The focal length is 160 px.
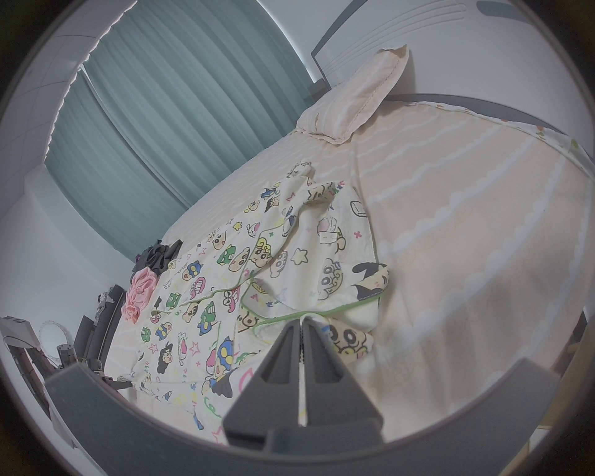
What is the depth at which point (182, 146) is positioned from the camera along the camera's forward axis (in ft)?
3.92

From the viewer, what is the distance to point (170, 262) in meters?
0.46

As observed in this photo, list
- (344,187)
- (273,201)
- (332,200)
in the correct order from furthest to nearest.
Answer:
(273,201) > (332,200) > (344,187)

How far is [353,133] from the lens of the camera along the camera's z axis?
395 mm

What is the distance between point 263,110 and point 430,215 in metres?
1.59

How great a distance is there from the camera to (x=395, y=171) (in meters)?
0.22

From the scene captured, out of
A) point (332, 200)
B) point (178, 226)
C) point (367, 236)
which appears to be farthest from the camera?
point (178, 226)

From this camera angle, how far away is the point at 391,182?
0.21m

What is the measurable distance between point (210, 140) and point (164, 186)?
0.71 m

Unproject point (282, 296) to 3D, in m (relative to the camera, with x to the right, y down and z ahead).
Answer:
(-0.015, 0.064, 0.169)

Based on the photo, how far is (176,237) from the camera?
814mm

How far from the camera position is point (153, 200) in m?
1.40

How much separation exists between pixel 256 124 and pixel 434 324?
1660 millimetres

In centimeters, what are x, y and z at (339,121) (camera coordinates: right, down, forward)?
(12.7, -34.6, 40.0)

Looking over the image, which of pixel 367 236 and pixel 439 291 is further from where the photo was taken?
pixel 367 236

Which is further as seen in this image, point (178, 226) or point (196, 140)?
point (196, 140)

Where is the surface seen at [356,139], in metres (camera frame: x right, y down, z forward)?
(0.158, -0.257, 0.364)

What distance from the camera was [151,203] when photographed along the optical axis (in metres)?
1.41

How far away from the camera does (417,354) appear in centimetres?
8.2

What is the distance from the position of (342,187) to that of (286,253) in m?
0.12

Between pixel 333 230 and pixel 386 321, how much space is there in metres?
0.12

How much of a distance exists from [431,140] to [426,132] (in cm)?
4.6

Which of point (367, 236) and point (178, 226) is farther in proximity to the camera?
point (178, 226)
